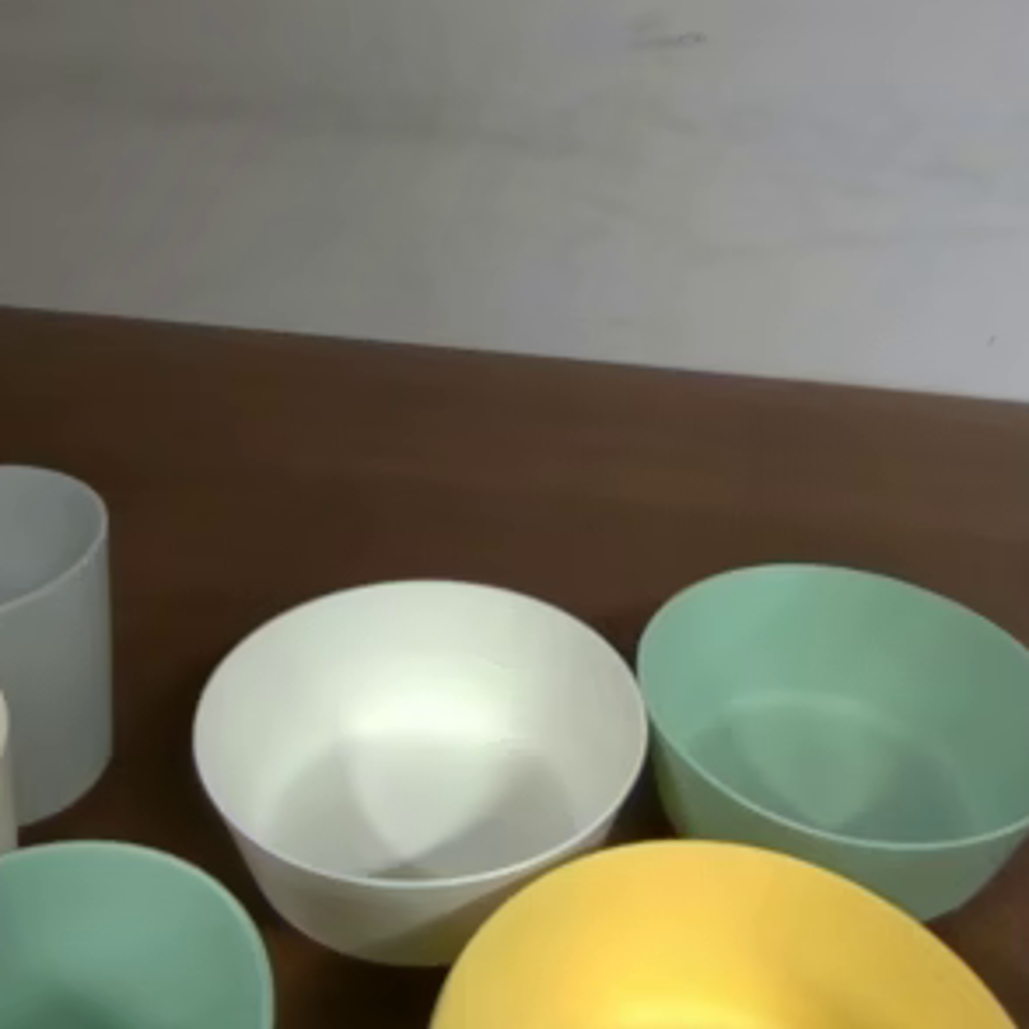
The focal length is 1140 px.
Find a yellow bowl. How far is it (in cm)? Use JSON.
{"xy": [698, 981], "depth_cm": 26.6}
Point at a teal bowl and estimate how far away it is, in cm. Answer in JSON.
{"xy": [113, 1016], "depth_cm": 22.3}
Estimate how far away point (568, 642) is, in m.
0.337
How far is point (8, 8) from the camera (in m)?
0.589
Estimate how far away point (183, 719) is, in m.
0.367
